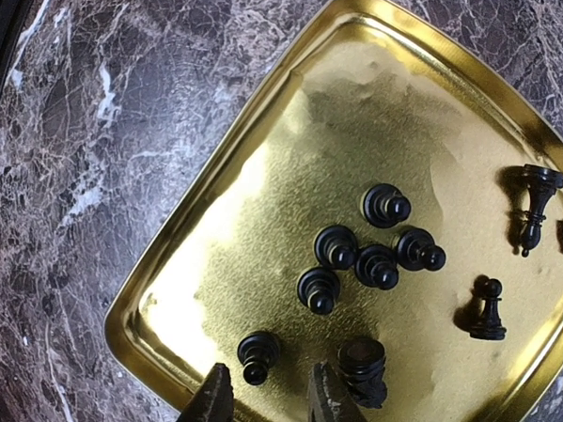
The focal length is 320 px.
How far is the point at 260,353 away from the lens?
0.106 m

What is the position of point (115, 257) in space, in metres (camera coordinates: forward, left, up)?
(0.121, 0.069, -0.019)

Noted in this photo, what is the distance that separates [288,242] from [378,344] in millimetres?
51

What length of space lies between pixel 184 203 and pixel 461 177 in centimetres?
10.5

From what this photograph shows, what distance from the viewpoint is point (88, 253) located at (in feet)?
0.401

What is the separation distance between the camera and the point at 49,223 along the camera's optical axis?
0.405ft

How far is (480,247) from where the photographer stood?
11.2cm

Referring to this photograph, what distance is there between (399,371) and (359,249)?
5.5cm

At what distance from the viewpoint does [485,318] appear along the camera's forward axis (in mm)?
105

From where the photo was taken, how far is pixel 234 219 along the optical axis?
116 mm

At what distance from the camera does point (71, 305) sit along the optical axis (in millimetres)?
123

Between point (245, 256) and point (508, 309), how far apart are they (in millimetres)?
114

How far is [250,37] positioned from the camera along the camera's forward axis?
4.68 inches

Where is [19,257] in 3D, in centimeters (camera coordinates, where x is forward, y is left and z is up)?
(12.5, 13.3, -2.3)

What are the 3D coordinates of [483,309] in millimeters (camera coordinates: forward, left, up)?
(107, -81, -39)

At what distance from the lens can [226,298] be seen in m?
0.116

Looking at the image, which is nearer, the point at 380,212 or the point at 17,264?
the point at 380,212

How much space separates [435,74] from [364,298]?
9.3cm

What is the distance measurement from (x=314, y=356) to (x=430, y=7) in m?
0.157
